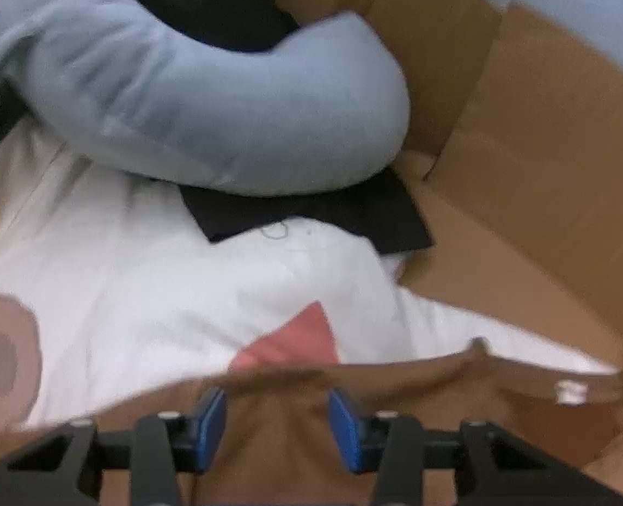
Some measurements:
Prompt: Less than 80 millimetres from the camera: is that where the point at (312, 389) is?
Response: nope

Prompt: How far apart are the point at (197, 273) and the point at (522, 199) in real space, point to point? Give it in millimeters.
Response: 337

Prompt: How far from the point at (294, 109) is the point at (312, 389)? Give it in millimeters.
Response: 145

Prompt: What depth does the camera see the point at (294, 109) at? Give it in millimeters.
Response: 205

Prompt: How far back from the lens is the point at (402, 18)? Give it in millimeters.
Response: 305

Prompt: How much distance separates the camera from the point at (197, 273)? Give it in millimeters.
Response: 200

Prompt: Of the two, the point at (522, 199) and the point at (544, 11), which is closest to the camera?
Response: point at (544, 11)

